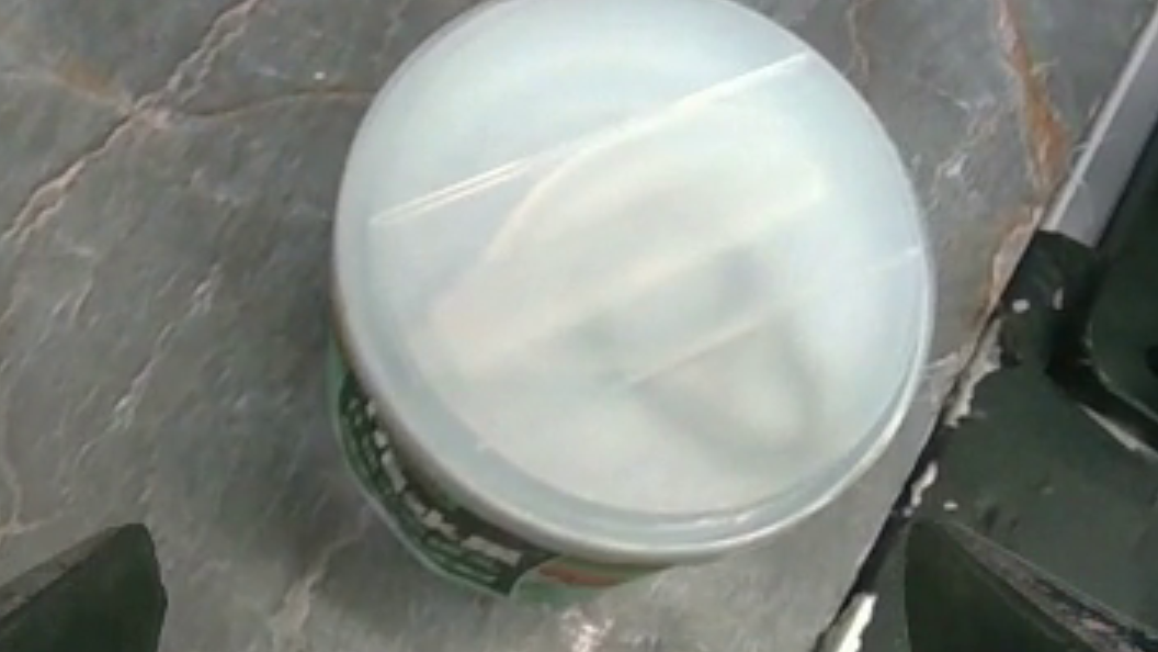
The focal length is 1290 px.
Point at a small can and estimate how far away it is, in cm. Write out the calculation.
Location: (629, 274)
Edges: (333, 273), (932, 273)
Size in the image = 932 - 333 = 599 px
True size: about 6.7 cm
Depth = focal length * true size / size in the image = 1290 * 6.7 / 599 = 14.4 cm
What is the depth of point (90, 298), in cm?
19.8
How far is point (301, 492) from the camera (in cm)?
19.6
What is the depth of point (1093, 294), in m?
0.221
